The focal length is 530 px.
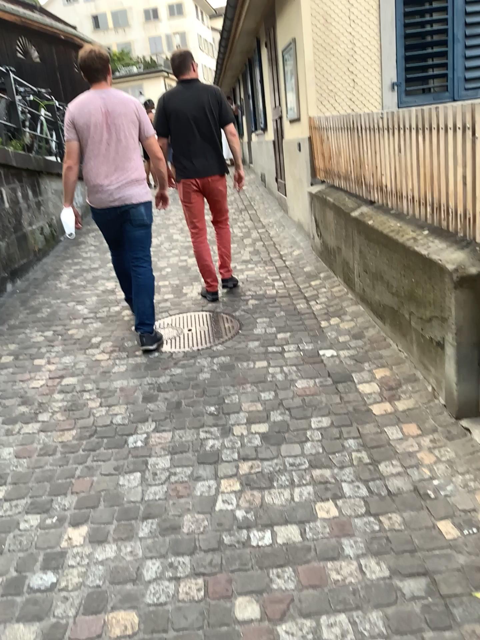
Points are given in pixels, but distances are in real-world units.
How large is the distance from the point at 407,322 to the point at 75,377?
1.97m

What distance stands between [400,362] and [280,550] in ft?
4.81

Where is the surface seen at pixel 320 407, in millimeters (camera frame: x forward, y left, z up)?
(2691, -398, -450)

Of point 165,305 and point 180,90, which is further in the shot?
point 165,305

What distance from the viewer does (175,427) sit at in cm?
263

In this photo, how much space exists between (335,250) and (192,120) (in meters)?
1.51

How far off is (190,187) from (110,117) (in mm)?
941

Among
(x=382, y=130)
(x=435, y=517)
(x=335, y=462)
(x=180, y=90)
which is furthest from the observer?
(x=180, y=90)

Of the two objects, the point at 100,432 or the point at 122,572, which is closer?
the point at 122,572

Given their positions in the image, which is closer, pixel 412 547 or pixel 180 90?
pixel 412 547

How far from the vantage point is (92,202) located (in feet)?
11.0

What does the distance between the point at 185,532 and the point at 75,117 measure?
2.49 metres

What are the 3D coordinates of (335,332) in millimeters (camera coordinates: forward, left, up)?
(3494, -615, -94)

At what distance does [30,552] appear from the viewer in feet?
6.38

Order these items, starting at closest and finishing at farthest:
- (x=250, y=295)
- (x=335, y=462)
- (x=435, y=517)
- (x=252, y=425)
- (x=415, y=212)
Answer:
1. (x=435, y=517)
2. (x=335, y=462)
3. (x=252, y=425)
4. (x=415, y=212)
5. (x=250, y=295)

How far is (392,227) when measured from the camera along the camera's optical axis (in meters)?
3.02

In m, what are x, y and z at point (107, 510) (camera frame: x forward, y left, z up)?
(2.12, 0.53, -0.76)

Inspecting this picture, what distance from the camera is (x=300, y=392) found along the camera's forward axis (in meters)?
2.85

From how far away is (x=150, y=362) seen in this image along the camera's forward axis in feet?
11.0

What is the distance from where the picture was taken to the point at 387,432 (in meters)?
2.44

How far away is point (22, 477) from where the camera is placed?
7.79ft

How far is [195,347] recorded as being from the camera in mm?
3506

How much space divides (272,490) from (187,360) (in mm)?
1340
